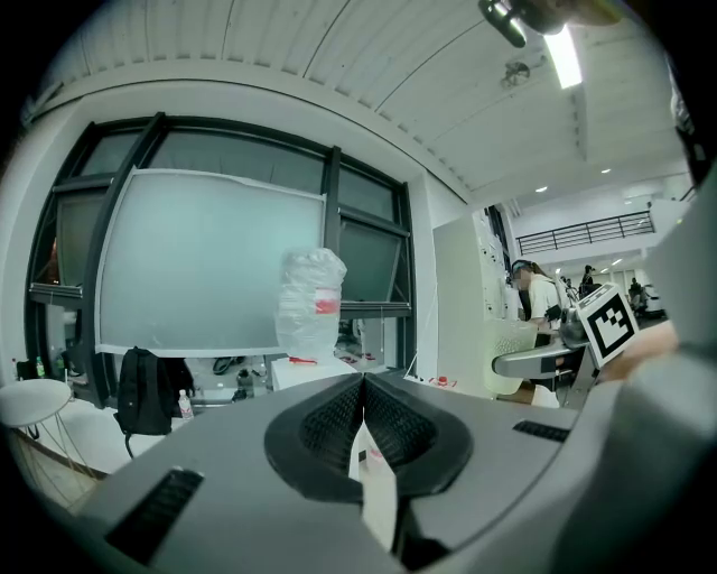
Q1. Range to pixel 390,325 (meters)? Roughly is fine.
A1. About 1.91 m

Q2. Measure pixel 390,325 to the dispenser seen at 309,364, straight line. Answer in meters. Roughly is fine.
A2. About 1.41 m

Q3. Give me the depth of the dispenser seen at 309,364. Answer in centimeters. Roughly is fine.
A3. About 62 cm

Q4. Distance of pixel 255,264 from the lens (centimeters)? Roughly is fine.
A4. About 103 cm

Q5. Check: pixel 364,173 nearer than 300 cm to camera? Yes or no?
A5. Yes

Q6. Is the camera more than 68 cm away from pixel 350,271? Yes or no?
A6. Yes

